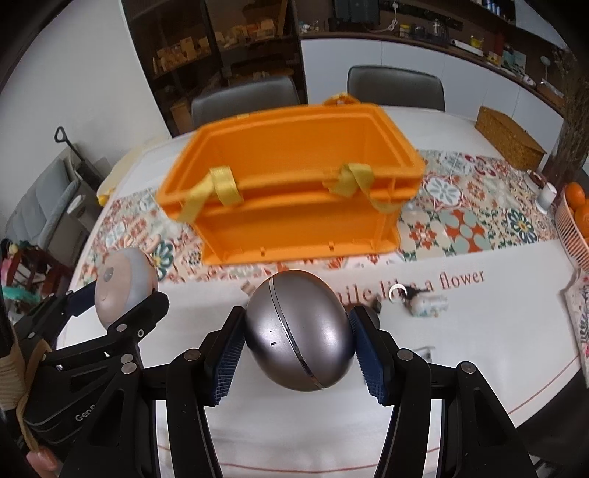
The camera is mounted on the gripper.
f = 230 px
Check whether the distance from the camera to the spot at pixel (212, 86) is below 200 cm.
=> yes
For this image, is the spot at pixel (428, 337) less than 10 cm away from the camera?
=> no
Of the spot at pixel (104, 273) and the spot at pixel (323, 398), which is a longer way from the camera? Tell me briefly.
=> Looks like the spot at pixel (323, 398).
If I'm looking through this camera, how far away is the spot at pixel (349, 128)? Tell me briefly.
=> 31.7 cm or so.
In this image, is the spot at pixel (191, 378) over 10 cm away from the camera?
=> no
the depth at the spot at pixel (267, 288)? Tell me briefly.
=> 10.8 cm from the camera.
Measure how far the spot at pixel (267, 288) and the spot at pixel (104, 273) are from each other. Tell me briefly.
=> Estimated: 13.3 cm.
